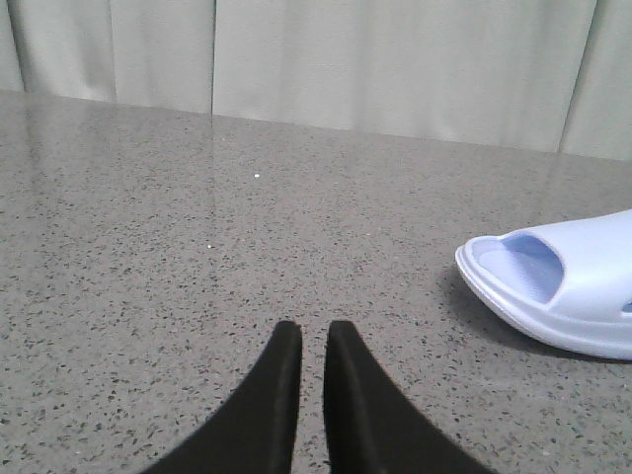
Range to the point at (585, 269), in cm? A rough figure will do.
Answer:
26
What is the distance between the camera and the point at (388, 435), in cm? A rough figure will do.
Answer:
7
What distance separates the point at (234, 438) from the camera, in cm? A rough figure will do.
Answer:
7
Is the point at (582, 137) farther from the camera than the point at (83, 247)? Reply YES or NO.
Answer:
YES
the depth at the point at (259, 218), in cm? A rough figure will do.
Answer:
36
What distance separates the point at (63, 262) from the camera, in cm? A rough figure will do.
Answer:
29
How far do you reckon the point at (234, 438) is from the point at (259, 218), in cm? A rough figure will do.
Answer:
30
